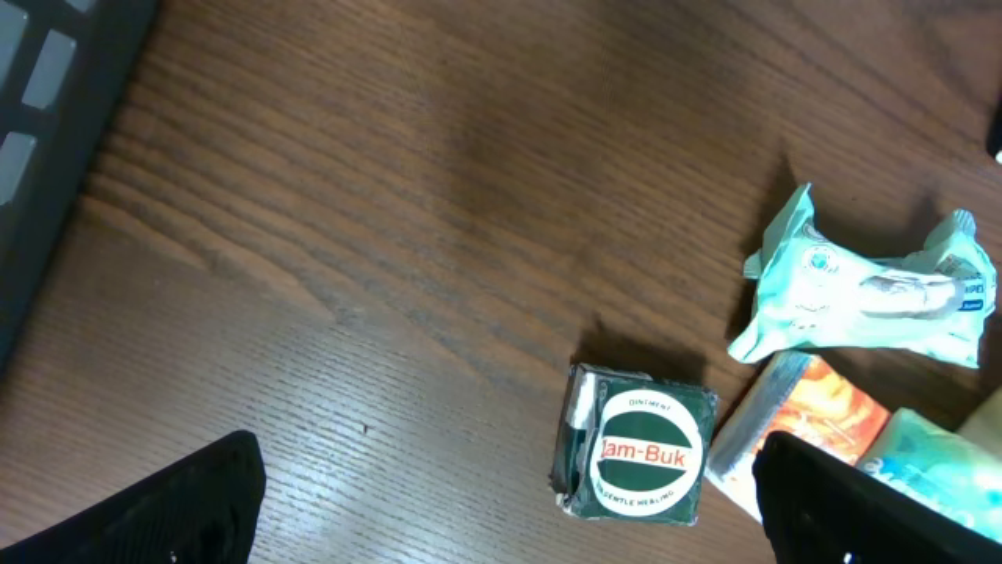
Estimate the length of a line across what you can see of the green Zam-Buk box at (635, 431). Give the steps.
Real span ≈ 6.2 cm
Edge pixels: (619, 518), (646, 375)
Span in the image = sqrt((646 - 619)^2 + (518 - 375)^2) = 146 px
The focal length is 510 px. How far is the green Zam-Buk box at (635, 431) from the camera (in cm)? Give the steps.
Depth = focal length * real span / span in the image = 510 * 6.2 / 146 = 21.7 cm
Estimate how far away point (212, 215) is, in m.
0.23
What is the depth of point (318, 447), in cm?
23.4
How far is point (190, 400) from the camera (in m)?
0.23
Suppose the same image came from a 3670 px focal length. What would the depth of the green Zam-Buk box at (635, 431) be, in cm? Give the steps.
Depth = focal length * real span / span in the image = 3670 * 6.2 / 146 = 155.8 cm
